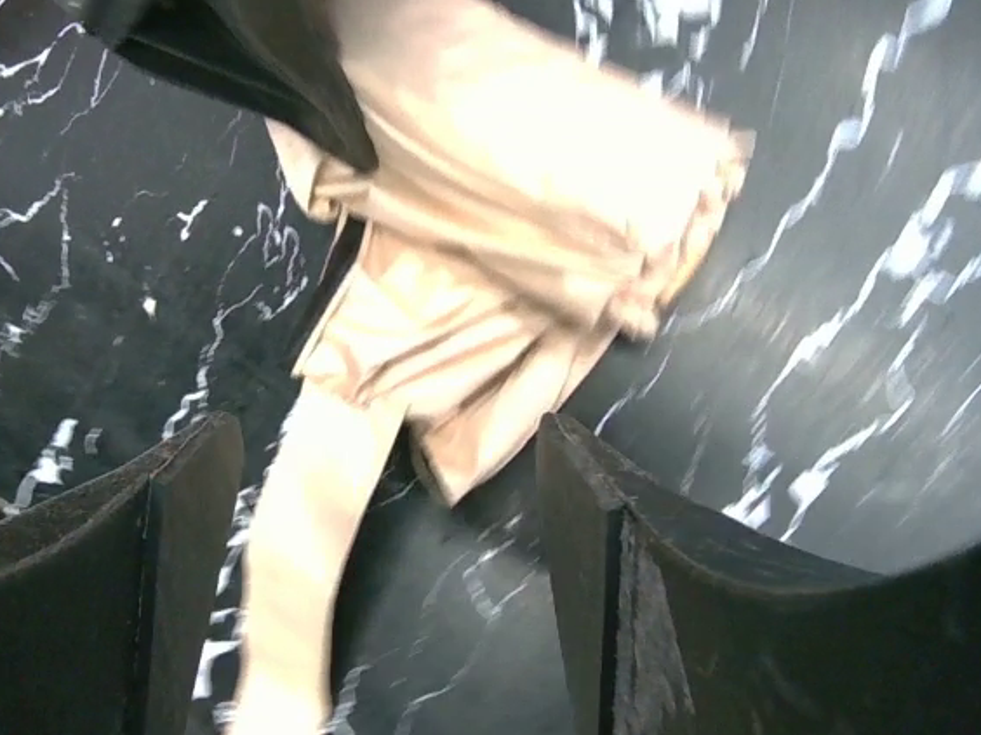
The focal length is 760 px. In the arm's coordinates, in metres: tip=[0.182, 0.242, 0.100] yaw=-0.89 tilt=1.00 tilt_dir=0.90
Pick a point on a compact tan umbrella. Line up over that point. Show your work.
Compact tan umbrella: pixel (543, 198)
Where the gripper would land: (462, 424)
Error right in the image ≈ 0.028 m
Error up in the image ≈ 0.051 m
Image right, in the arm's axes = (cos(yaw), sin(yaw)) = (cos(-0.89), sin(-0.89)) = (0.629, -0.777)
Image up, in the arm's axes = (-sin(yaw), cos(yaw)) = (0.777, 0.629)
Move = error right × image right + error up × image up = 0.028 × (0.629, -0.777) + 0.051 × (0.777, 0.629) = (0.057, 0.010) m
Goal = tip + move = (0.182, 0.242) + (0.057, 0.010) = (0.239, 0.252) m
Length of the move = √(0.057² + 0.010²) = 0.058 m
Lined up to begin with (within 0.02 m)? 0.058 ≥ 0.02, so no
